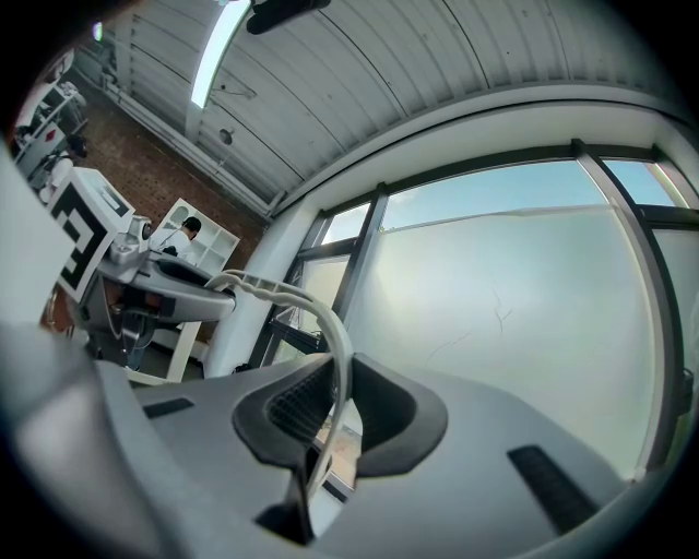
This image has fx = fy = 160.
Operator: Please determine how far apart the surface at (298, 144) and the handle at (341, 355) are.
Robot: 215.5 cm
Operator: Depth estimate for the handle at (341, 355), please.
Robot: 9.6 cm
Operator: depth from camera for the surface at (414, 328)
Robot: 73.9 cm
